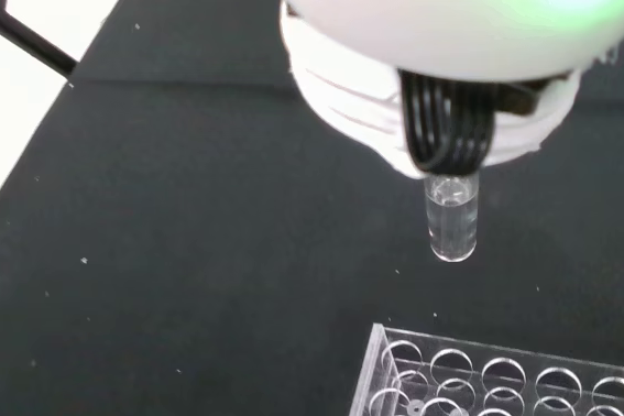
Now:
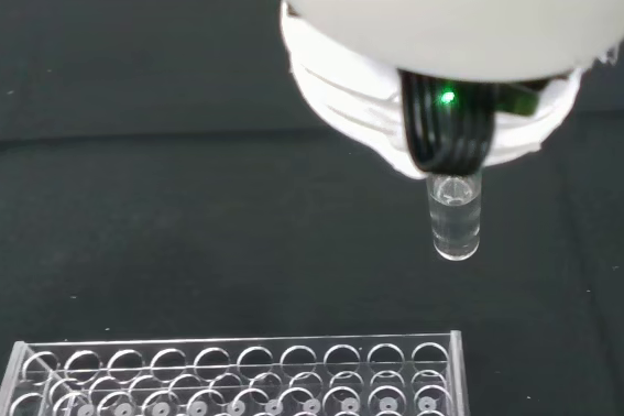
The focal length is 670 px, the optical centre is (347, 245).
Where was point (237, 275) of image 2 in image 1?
[590, 277]
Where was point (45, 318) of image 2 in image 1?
[367, 291]
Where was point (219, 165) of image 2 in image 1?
[564, 140]
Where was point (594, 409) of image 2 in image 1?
out of view
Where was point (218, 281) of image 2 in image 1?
[566, 280]
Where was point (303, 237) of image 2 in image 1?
out of view
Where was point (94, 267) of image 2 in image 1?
[418, 242]
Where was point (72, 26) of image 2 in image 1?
out of view
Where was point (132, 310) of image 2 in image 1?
[463, 299]
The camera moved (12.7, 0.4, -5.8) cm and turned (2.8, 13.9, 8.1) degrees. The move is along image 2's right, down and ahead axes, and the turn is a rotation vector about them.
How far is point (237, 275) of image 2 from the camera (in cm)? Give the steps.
Same point in image 1: (590, 277)
Lens distortion: small
Without the rotation = (590, 277) rotated by (-2.8, -13.9, -8.1) degrees = (423, 286)
Disparity in x = 423 - 237 = 186 px
Pixels from centre = 423 - 347 = 76 px
Depth = (focal length × move right - pixels from centre × move ahead) / disparity = (670 × 12.7 - 76 × (-5.8)) / 186 = (8509 - (-440.8)) / 186 = 8949.8 / 186 = 48.1 cm
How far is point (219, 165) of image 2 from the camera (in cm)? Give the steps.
Same point in image 1: (564, 140)
Lens distortion: small
Without the rotation = (564, 140) rotated by (-2.8, -13.9, -8.1) degrees = (380, 160)
Disparity in x = 380 - 219 = 161 px
Pixels from centre = 380 - 347 = 33 px
Depth = (focal length × move right - pixels from centre × move ahead) / disparity = (670 × 12.7 - 33 × (-5.8)) / 161 = (8509 - (-191.4)) / 161 = 8700.4 / 161 = 54.0 cm
